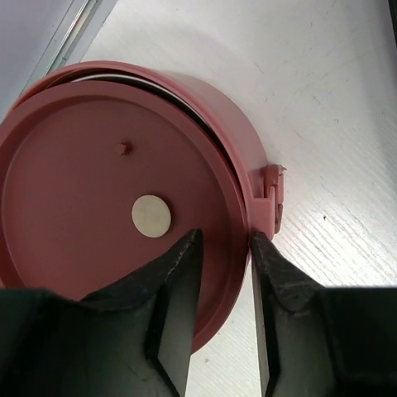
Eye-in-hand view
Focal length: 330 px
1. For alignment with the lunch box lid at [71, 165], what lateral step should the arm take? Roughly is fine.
8cm to the left
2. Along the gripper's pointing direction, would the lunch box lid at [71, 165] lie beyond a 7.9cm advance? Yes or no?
No
